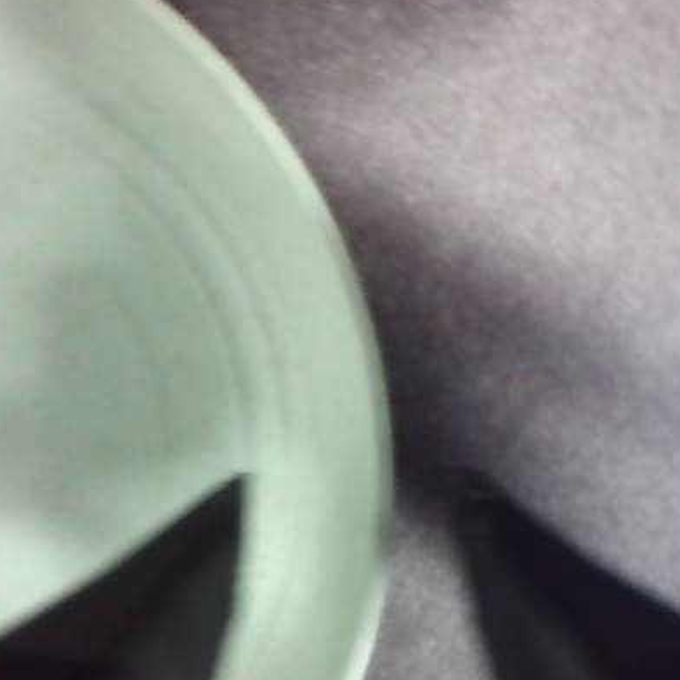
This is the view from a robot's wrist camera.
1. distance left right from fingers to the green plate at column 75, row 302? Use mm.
54 mm to the left or so.
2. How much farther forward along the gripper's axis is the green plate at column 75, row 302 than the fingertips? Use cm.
Roughly 3 cm ahead of the tips.
